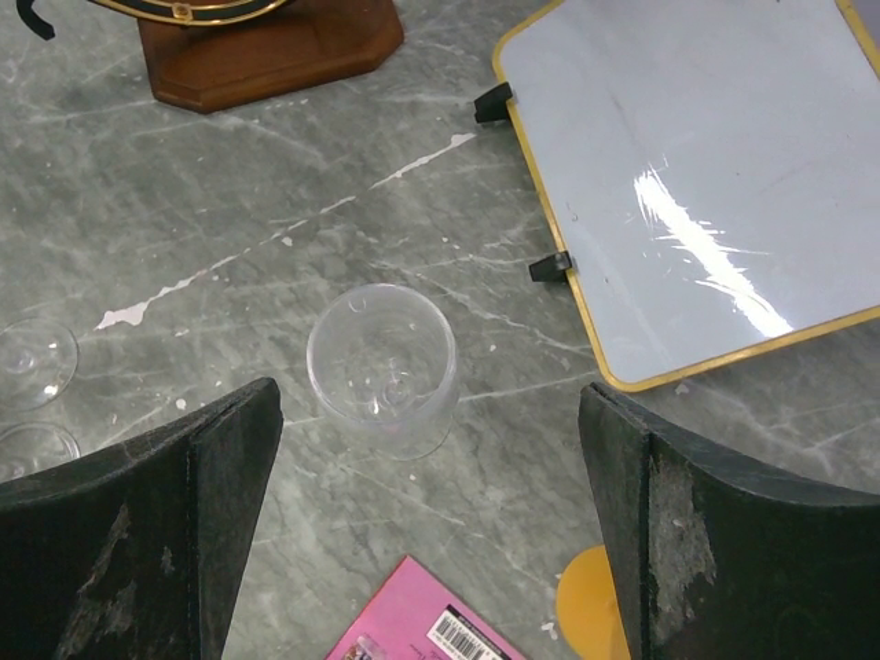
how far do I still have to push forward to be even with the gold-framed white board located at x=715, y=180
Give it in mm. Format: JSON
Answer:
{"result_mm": 209}
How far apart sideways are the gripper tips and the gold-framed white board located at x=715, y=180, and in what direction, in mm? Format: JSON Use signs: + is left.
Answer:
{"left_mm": -172}
